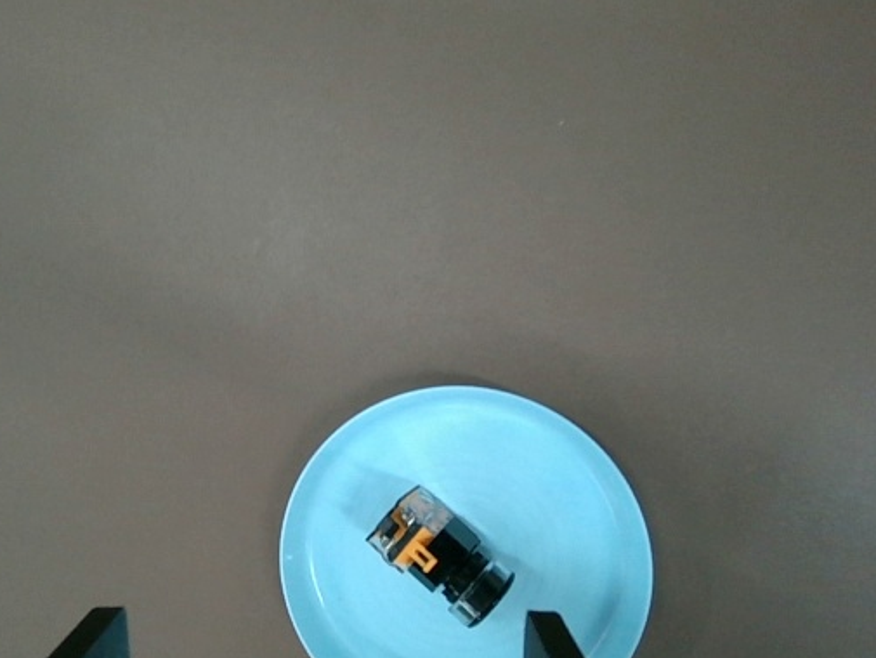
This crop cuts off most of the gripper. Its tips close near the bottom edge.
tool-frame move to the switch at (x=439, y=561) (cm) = right by 4.4 / down by 3.1 / forward by 15.2
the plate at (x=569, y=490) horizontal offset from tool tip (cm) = right by 11.1
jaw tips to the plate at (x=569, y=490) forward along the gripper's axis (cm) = 17.2
